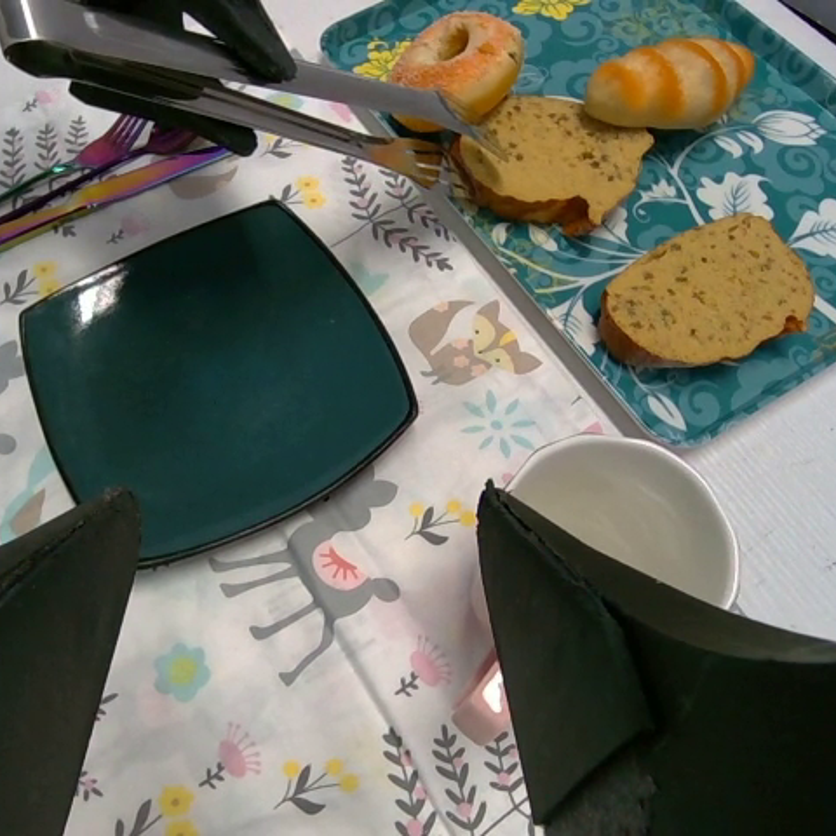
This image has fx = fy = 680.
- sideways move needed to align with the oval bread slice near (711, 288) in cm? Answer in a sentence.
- The arm's lateral step to align the jaws with the oval bread slice near (711, 288) is 20.8 cm right.
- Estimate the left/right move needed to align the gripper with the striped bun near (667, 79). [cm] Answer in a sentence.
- The lateral shift required before the jaws line up with the striped bun near (667, 79) is 19.7 cm right.
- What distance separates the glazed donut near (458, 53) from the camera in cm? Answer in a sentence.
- The photo places the glazed donut near (458, 53) at a depth of 43.8 cm.
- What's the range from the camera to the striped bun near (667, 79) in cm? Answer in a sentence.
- From the lens, the striped bun near (667, 79) is about 39.2 cm away.
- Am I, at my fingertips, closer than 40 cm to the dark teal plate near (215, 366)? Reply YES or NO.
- YES
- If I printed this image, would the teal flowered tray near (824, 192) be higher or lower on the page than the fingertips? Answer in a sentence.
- The teal flowered tray near (824, 192) is higher in the image.
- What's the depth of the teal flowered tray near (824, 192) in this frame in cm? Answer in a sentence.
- Measured from the camera, the teal flowered tray near (824, 192) is 41.8 cm away.
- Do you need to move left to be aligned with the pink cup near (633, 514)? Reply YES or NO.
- NO
